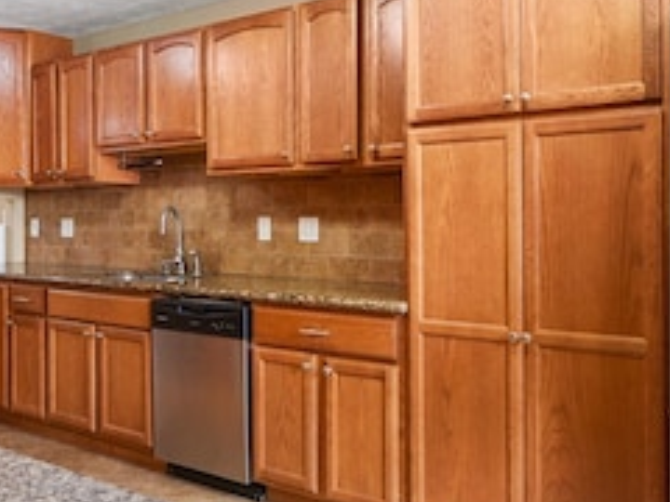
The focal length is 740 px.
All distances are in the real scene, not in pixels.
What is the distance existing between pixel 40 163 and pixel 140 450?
77.1 inches

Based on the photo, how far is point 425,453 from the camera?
2595 mm

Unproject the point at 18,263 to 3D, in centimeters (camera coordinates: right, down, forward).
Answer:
(-215, 8, 517)

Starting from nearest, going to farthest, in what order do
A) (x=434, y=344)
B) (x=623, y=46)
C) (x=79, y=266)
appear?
(x=623, y=46), (x=434, y=344), (x=79, y=266)

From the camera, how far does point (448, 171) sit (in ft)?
8.24

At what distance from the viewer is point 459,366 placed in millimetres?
2501

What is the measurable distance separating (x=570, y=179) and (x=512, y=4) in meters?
0.60

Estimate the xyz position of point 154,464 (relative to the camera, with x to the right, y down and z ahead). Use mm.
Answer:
(-847, 1009, 3577)

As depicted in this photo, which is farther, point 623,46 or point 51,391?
point 51,391

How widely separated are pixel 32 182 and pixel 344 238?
7.30ft

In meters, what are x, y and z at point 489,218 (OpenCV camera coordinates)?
(0.51, -0.11, 2.42)

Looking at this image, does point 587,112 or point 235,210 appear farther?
point 235,210

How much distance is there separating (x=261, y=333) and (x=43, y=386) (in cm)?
161

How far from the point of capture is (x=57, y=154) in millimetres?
4426

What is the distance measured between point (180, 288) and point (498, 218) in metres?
1.60

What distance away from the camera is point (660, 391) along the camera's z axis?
2102 millimetres

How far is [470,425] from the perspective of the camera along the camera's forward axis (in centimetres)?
248

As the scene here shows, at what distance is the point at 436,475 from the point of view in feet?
8.44

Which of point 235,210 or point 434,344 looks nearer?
point 434,344

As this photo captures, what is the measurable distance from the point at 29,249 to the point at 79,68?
4.93ft

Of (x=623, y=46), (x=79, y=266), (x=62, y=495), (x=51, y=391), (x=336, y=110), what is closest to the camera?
(x=62, y=495)

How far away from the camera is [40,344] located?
403 cm

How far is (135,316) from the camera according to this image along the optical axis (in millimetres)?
3563
